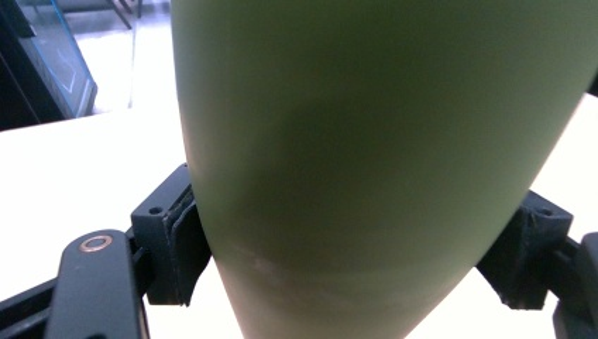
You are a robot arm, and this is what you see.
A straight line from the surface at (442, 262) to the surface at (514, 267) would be 3 centimetres long.
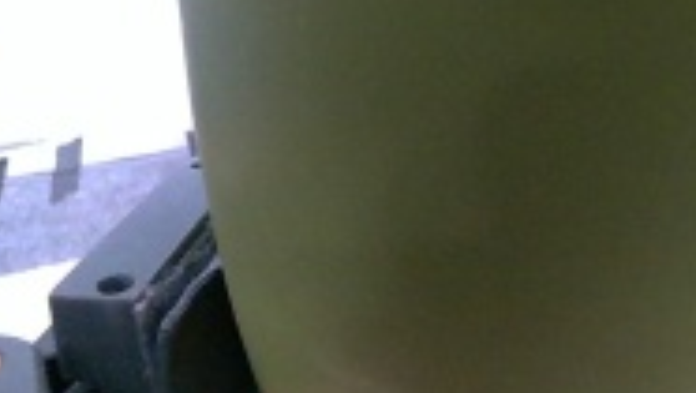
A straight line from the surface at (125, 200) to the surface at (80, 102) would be 42 centimetres long.
